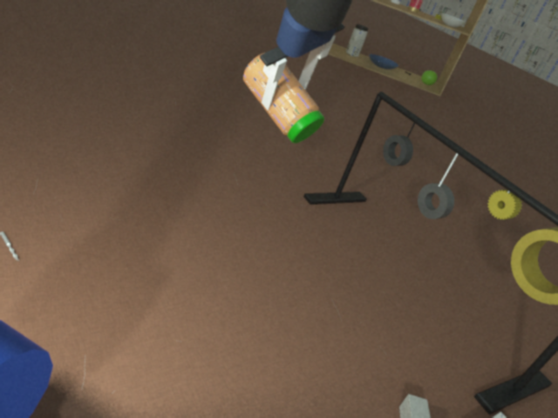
Measured in 3D, the distance from the gear at (509, 206) to the spot at pixel (326, 203) is 39.9 cm.
Measured in 3D, the distance from the jar at (286, 102) to the spot at pixel (426, 281) is 45.4 cm.
Measured in 3D, the distance from the spot at pixel (320, 407) to the spot at pixel (100, 32) is 140.5 cm.
Measured in 3D, the distance from the spot at pixel (93, 353) to the spot at pixel (39, 391) is 21.3 cm.
The distance from the camera to the spot at pixel (39, 391) comes out to 34.7 cm.
The gear at (509, 206) sits 69.8 cm from the camera.
Looking through the camera, the jar at (286, 102) is about 66.9 cm away.
